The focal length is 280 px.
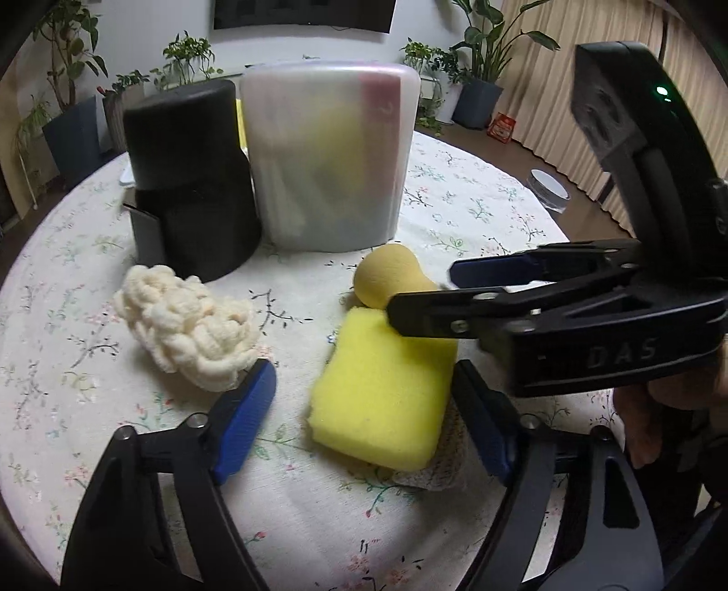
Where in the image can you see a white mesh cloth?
(436, 473)

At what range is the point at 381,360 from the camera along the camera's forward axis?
11.3cm

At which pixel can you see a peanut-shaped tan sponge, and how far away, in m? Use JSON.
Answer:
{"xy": [387, 277], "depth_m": 0.143}

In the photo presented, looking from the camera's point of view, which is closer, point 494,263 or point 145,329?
point 145,329

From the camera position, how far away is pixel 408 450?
3.45 inches

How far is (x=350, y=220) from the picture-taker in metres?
0.18

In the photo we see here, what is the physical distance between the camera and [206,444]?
0.213 feet

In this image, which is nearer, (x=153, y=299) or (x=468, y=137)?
(x=153, y=299)

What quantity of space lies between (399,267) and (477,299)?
0.06 meters

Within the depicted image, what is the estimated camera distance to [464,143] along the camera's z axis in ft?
6.08

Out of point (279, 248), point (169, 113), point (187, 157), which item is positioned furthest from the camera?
point (279, 248)

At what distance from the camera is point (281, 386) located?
128 millimetres

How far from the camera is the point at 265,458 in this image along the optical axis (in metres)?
0.10

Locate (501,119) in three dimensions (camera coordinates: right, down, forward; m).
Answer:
(1.351, -1.651, 2.100)

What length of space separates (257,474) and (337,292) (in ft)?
0.37

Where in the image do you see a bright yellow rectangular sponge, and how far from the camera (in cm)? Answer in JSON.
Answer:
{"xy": [382, 390], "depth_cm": 10.3}

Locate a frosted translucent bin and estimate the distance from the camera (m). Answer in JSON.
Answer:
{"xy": [328, 159], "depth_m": 0.142}

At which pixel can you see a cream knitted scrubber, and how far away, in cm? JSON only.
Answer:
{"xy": [191, 323], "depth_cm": 9.0}

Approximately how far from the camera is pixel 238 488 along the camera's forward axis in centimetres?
9.2

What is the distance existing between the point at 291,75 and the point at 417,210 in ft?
0.56

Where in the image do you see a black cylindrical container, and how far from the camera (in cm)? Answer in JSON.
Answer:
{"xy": [191, 181], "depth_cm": 11.7}

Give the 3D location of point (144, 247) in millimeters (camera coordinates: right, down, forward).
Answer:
(-132, -26, 132)

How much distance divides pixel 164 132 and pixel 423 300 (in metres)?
0.14
